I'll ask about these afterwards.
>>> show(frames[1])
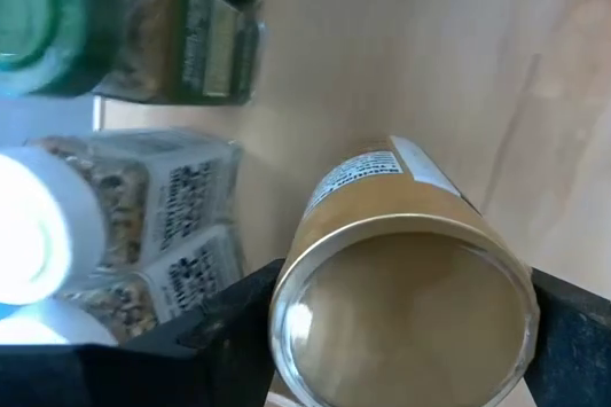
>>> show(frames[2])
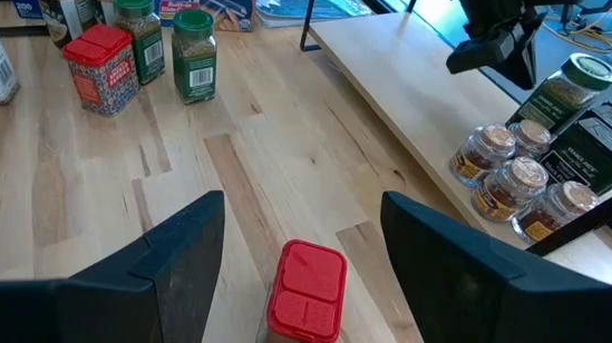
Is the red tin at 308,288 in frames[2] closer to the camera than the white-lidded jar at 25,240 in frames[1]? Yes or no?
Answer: no
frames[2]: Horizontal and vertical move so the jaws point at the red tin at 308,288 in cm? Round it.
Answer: 1 centimeter right and 12 centimeters down
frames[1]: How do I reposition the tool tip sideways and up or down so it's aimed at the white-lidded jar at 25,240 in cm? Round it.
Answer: 10 centimeters left and 2 centimeters up
